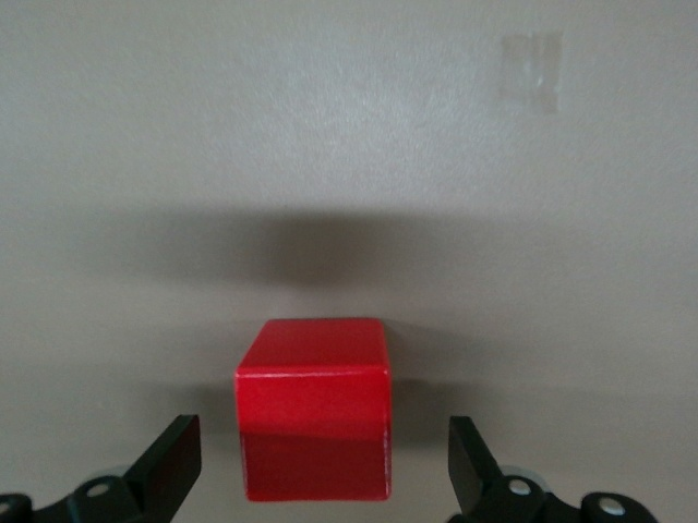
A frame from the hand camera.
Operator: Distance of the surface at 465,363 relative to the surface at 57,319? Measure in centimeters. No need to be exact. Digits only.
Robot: 18
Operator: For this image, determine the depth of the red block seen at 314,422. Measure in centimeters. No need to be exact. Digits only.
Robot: 14
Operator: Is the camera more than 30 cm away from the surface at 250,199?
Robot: No
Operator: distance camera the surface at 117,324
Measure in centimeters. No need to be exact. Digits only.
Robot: 18
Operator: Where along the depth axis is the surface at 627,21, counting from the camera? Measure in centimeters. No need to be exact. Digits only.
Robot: 15
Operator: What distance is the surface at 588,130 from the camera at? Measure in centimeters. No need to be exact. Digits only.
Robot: 16
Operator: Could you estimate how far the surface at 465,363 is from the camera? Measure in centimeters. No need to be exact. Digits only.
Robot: 18
